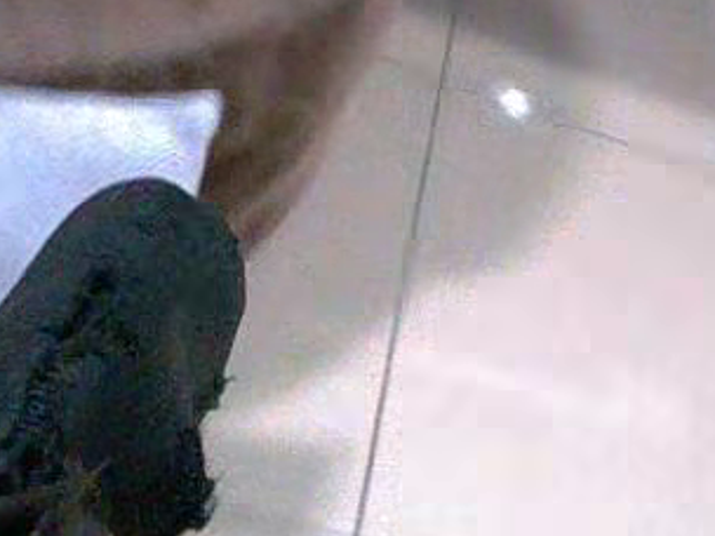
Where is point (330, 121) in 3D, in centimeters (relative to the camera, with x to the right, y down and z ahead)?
(-1.9, -10.8, 70.8)

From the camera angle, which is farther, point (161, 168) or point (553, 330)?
point (553, 330)

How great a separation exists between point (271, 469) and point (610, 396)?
314 mm

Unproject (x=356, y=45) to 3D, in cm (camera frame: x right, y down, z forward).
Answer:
(-0.1, -14.6, 63.0)

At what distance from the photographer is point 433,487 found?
0.771 m

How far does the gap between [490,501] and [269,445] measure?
0.177m

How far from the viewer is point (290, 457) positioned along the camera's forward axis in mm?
758

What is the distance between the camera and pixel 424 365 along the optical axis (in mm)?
842

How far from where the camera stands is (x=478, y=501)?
774mm

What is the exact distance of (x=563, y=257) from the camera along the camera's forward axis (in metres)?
0.963

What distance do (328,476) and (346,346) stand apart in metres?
0.120

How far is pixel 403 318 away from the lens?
0.867 meters

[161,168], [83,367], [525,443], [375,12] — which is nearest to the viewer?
[83,367]

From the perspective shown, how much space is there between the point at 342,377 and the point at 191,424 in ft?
2.389

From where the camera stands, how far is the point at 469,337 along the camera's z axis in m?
0.871

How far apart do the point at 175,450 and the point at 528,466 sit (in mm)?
751

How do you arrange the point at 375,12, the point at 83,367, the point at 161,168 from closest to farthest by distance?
the point at 83,367 < the point at 161,168 < the point at 375,12

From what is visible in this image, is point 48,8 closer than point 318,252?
Yes

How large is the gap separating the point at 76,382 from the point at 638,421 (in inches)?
33.20

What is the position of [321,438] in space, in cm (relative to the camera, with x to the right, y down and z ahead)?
(-2.6, 13.0, 77.5)

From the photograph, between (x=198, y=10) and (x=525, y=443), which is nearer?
(x=198, y=10)

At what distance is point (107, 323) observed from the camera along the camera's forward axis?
76mm

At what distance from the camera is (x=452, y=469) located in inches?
30.96
